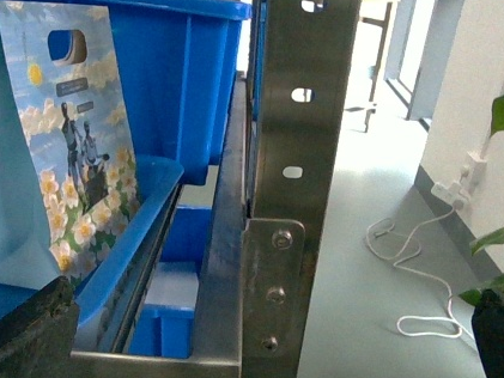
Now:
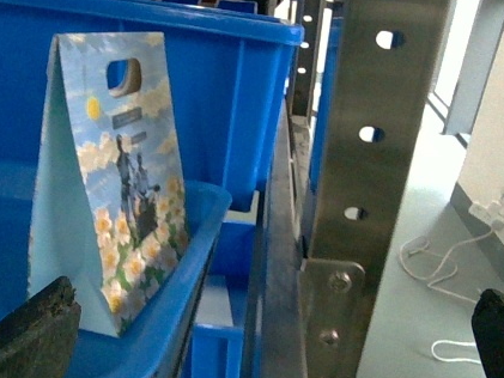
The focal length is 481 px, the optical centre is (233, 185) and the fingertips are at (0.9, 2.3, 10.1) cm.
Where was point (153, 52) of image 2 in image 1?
[98, 24]
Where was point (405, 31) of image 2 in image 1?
out of view
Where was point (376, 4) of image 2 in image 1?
out of view
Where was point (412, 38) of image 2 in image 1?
[334, 3]
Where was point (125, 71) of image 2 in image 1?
[69, 42]
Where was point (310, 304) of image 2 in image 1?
[256, 262]
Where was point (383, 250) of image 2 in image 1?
[322, 206]
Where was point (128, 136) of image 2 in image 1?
[74, 105]
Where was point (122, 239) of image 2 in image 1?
[70, 203]
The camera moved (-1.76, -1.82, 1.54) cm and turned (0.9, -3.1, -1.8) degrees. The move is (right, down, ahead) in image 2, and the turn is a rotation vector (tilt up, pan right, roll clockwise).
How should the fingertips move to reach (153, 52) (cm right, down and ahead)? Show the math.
In image 1: (98, 24)
Lens distortion: small
Corrected for the turn = (98, 24) rotated by (-0.9, 3.1, 1.8) degrees = (131, 31)
Shift in x = 131 - 153 = -22 px
Pixels from centre = 131 - 233 = -102 px
Depth = (focal length × move right - pixels from centre × move ahead) / shift = (481 × (-1.76) - (-102) × 1.54) / (-22) = (-846.56 - (-157.08)) / (-22) = -689.48 / (-22) = 31.3 cm
Right of the camera = (x - centre x) × depth / focal length = (153 - 233) × 31.3 / 481 = -5.2 cm
Down from the camera = (y - centre y) × depth / focal length = (52 - 185) × 31.3 / 481 = -8.7 cm
From the fingertips = (right, down, depth) - fingertips = (-5.2, -8.7, 31.3) - (0.9, 2.3, 10.1) = (-6.1, -11.0, 21.2) cm
Would the fingertips close on that exact spot? no
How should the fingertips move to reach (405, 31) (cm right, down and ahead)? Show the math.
In image 1: out of view, so can't triangulate
Depth by eye ≈ 22.5 cm
Right of the camera = (x - centre x) × depth / focal length = (405 - 233) × 22.5 / 481 = 8.0 cm
Down from the camera = (y - centre y) × depth / focal length = (31 - 185) × 22.5 / 481 = -7.2 cm
From the fingertips = (right, down, depth) - fingertips = (8.0, -7.2, 22.5) - (0.9, 2.3, 10.1) = (7.1, -9.5, 12.4) cm
Would the fingertips close on that exact spot? no
